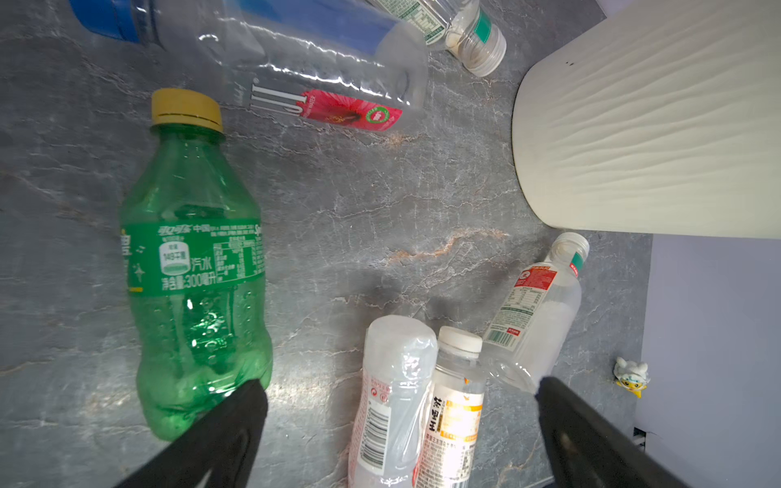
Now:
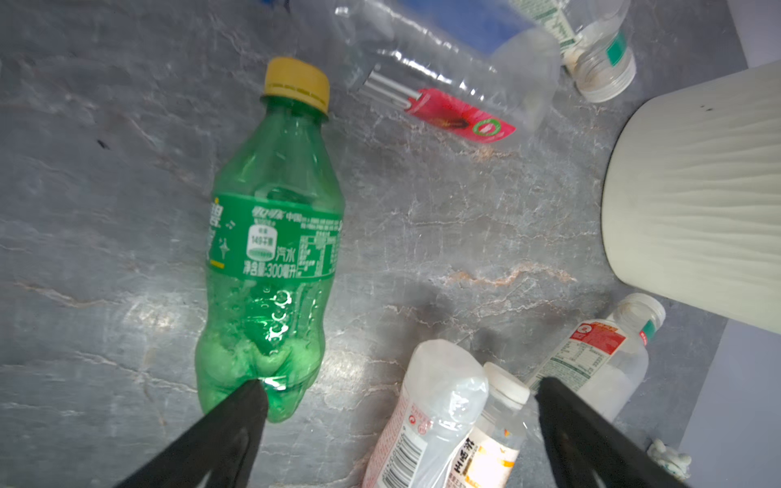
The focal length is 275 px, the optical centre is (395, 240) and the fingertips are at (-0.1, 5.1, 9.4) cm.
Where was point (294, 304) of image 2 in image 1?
[224, 309]
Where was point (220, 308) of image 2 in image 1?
[149, 331]
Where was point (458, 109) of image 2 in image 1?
[345, 104]
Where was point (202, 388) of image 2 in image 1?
[152, 419]
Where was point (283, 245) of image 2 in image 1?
[197, 256]
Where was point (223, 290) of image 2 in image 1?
[148, 313]
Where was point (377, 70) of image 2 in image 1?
[257, 83]
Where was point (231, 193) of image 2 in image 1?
[136, 221]
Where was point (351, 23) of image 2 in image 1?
[219, 45]
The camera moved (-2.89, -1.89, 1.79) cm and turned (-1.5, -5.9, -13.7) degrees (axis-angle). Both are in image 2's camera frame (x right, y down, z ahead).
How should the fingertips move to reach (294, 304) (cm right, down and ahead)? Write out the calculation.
Match in image 1: (224, 309)
Lens distortion: small
With the camera's turn undone = (224, 309) rotated by (1.5, 5.9, 13.7) degrees = (252, 261)
Shift in y = 261 - 304 = -43 px
Pixels from centre = 261 - 240 = 21 px
Depth = (focal length · move down - pixels from centre · move ahead) / shift = (275 · (-1.89) - 21 · 1.79) / (-43) = (-519.75 - 37.59) / (-43) = -557.34 / (-43) = 13.0 cm
Right of the camera ≈ -4.7 cm
Down from the camera ≈ 2.8 cm
From the fingertips = (right, down, depth) - fingertips = (-4.7, 2.8, 13.0) - (-0.1, 5.1, 9.4) = (-4.6, -2.3, 3.6) cm
Is that point where the fingertips would close? no
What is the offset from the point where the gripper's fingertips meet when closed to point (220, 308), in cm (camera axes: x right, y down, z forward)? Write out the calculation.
Match in image 1: (149, 331)
Lens distortion: small
With the camera's turn undone = (149, 331) rotated by (1.5, 5.9, 13.7) degrees = (185, 264)
Shift in y = 264 - 308 = -44 px
Pixels from centre = 264 - 240 = 24 px
Depth = (focal length · move down - pixels from centre · move ahead) / shift = (275 · (-1.89) - 24 · 1.79) / (-44) = (-519.75 - 42.96) / (-44) = -562.71 / (-44) = 12.8 cm
Right of the camera ≈ -8.2 cm
Down from the camera ≈ 3.0 cm
From the fingertips = (right, down, depth) - fingertips = (-8.2, 3.0, 12.8) - (-0.1, 5.1, 9.4) = (-8.1, -2.1, 3.4) cm
Is that point where the fingertips would close? no
